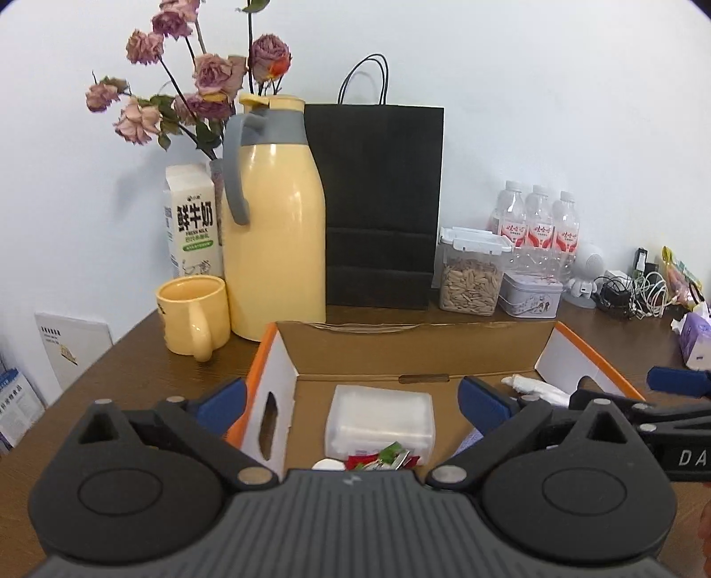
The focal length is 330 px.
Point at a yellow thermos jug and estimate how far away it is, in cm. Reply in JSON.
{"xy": [272, 203], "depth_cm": 36.4}
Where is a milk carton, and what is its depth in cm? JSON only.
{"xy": [191, 211], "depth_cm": 44.8}
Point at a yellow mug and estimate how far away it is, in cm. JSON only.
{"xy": [193, 310], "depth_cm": 34.8}
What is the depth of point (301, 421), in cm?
29.3
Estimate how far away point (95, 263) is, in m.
0.680
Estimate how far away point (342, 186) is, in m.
0.496
